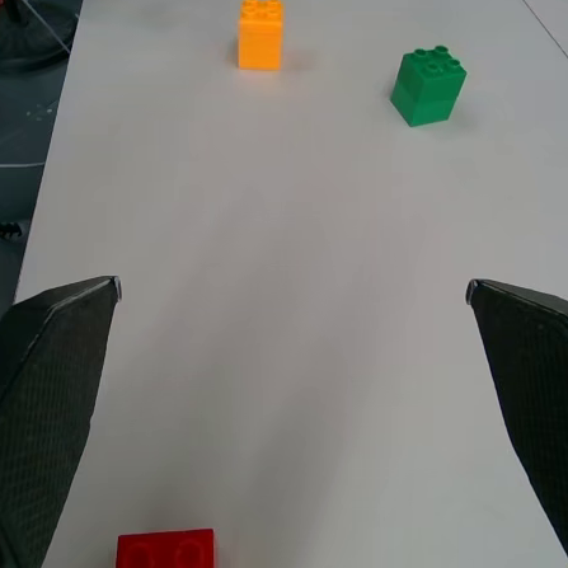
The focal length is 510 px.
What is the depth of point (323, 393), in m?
0.221
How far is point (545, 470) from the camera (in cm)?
7.5
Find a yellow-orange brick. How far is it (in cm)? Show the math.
Pixel: (261, 15)
Endpoints: (259, 69), (262, 0)
Span in the image = √((262 - 259)² + (69 - 0)²) = 69 px
Physical span ≈ 4.5 cm
Distance = focal length × physical span / span in the image = 510 × 4.5 / 69 = 33.3 cm
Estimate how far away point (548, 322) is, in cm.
7.5
